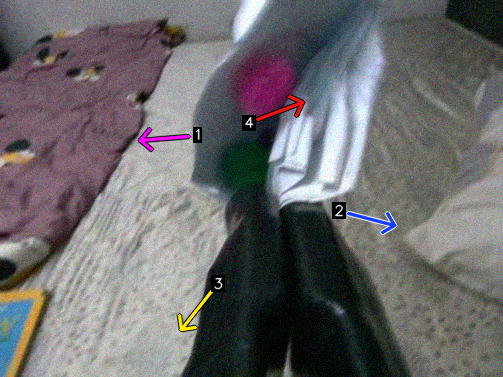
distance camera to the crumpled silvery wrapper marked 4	3.8 inches
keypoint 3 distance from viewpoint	16.7 inches
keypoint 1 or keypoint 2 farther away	keypoint 1
